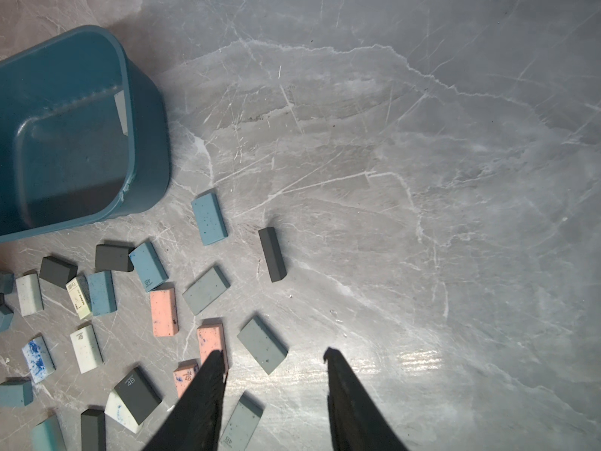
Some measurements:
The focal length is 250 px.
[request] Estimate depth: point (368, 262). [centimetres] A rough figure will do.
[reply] 23
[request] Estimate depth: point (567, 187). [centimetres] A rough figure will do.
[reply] 21
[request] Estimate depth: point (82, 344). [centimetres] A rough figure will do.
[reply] 27
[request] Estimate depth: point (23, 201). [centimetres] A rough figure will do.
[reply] 28
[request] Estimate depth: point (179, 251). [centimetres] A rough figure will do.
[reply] 26
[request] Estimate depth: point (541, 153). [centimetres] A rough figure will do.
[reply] 21
